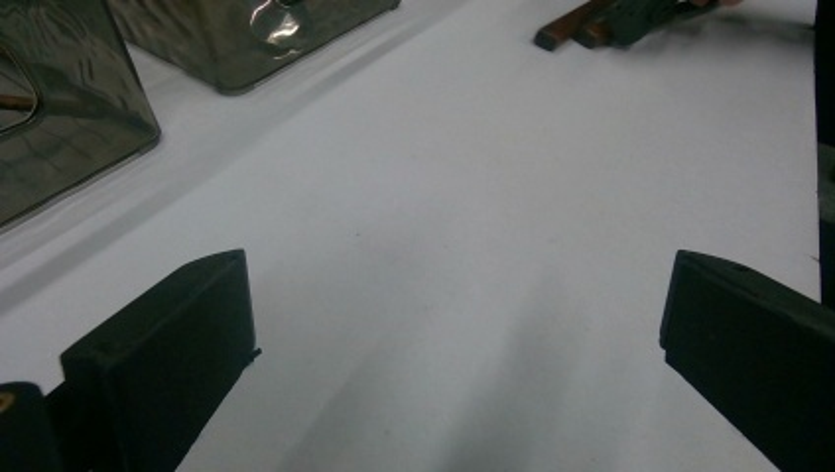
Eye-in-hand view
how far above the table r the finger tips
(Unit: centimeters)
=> 3.8 cm
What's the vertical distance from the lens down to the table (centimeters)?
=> 13.0 cm
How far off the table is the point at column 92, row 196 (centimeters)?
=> 0.0 cm
